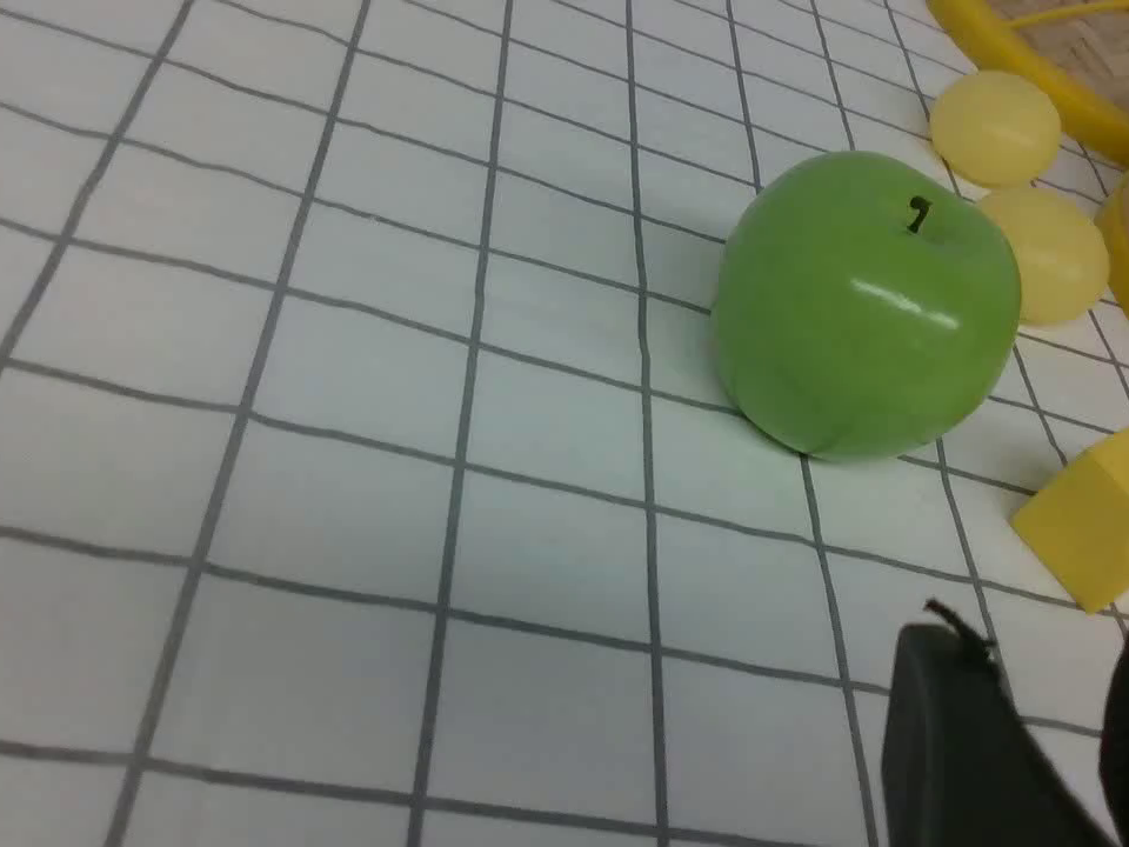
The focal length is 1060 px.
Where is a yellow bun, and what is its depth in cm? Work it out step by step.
Location: (995, 126)
Opposite edges: (929, 129), (1061, 129)
Size in pixels = 1061 - 929 = 132 px
Real size ≈ 5.1 cm
Depth = focal length * real size / size in pixels = 1060 * 5.1 / 132 = 41.0 cm
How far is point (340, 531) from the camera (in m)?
0.227
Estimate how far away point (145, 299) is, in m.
0.247
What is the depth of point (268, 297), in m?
0.261
